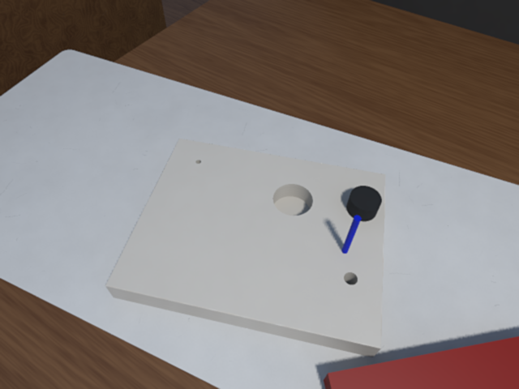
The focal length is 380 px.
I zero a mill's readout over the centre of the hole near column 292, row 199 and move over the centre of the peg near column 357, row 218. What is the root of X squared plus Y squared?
57 mm

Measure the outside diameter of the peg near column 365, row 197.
23 mm

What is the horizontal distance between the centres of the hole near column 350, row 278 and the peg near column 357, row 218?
21 mm

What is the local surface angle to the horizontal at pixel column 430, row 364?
11°

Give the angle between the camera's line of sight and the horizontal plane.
52°

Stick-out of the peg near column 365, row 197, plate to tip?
14 mm

